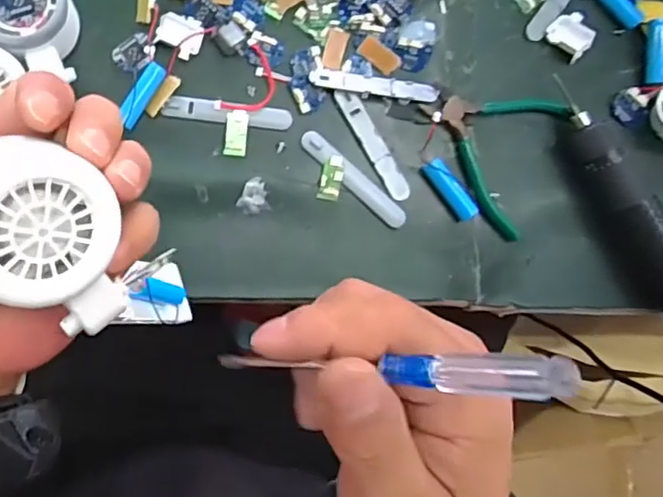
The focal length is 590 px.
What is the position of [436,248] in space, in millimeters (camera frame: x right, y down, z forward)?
(75, -2, 449)

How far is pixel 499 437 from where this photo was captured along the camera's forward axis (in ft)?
0.66

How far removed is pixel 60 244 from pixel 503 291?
13.30 inches

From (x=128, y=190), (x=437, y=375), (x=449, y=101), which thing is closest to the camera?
(x=437, y=375)

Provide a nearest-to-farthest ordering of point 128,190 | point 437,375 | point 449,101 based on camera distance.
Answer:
point 437,375, point 128,190, point 449,101

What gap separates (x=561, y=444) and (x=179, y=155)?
0.71m

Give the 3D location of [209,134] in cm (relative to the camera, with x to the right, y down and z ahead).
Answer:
(-8.8, -8.3, 41.0)

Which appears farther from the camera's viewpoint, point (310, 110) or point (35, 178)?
point (310, 110)

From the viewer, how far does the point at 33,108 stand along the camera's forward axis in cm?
20.4

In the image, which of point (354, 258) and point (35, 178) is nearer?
point (35, 178)

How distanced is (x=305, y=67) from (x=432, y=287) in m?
0.19

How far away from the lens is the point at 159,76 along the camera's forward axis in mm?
396

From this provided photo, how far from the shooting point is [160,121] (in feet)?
1.32

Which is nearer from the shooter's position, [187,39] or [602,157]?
[187,39]

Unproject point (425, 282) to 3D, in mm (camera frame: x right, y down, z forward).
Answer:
(67, 23, 448)

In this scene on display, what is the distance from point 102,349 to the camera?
46.9 cm

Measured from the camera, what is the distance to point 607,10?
0.47m

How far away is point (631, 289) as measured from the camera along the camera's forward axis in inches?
18.29

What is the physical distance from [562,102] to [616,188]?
2.89 inches

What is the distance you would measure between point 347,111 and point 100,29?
18.9 cm

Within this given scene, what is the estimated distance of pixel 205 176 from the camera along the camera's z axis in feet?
1.35

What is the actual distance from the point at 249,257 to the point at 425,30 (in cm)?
21.4

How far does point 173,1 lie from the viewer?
405 millimetres
